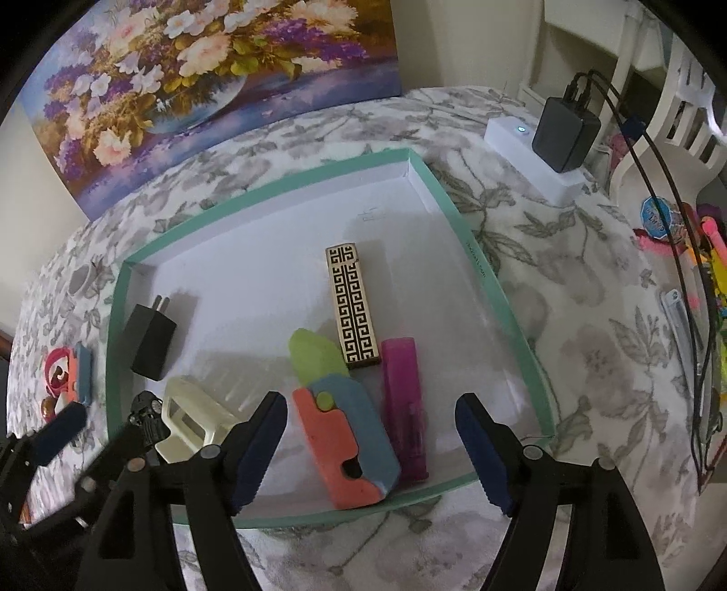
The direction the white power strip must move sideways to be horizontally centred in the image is left.
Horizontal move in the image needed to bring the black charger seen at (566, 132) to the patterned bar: left.
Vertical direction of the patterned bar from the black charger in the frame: down
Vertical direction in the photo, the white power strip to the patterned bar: down.
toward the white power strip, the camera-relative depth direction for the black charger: farther
